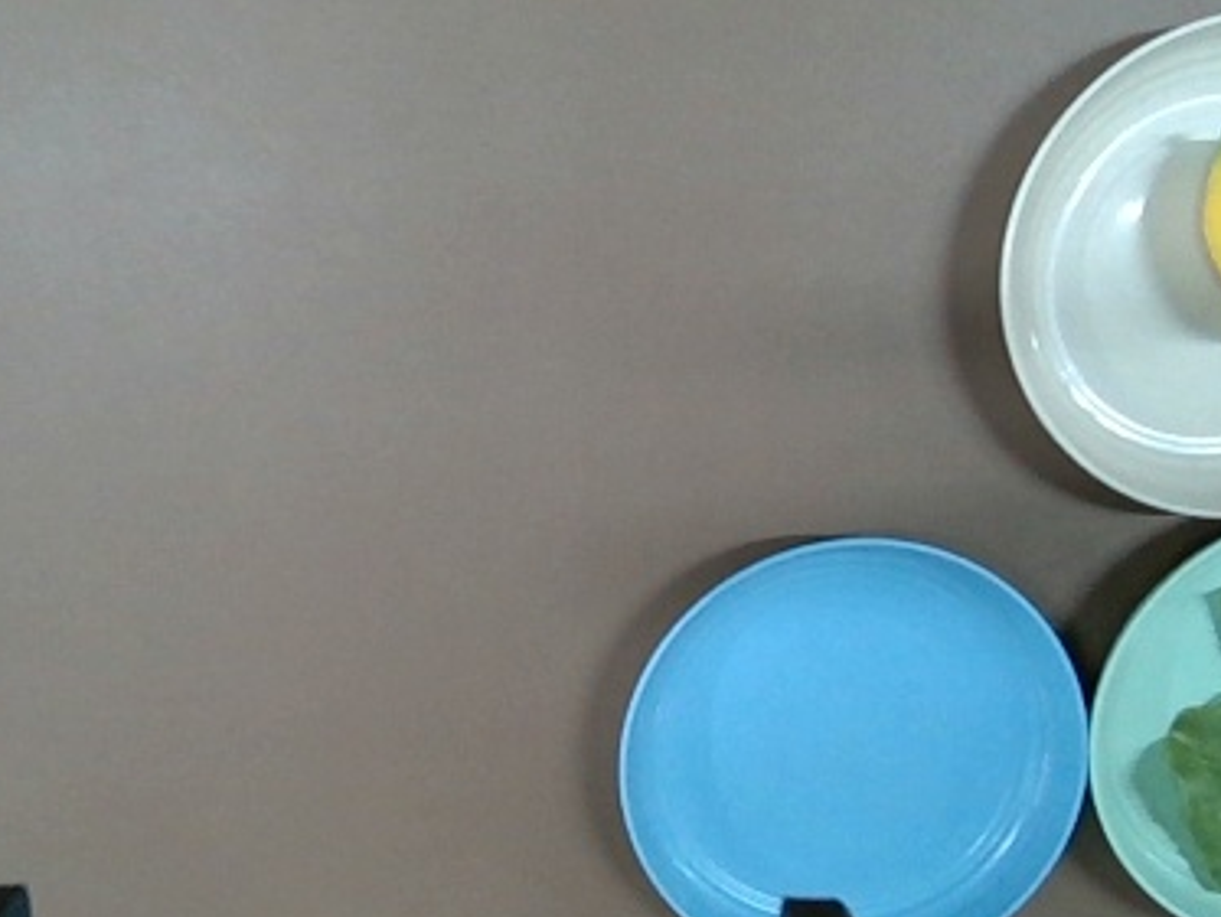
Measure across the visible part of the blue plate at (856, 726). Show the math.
Physical span ≈ 19.7 cm
Opposite edges: (621, 755), (1085, 755)
Apparent span = 1085 - 621 = 464 px
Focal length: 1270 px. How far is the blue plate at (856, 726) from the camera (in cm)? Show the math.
Depth = focal length × physical span / apparent span = 1270 × 19.7 / 464 = 53.9 cm
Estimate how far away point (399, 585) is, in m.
0.547
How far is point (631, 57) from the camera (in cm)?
50.5
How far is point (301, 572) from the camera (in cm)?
54.6
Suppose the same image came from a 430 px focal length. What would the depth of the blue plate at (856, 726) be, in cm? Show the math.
Depth = focal length × physical span / apparent span = 430 × 19.7 / 464 = 18.3 cm
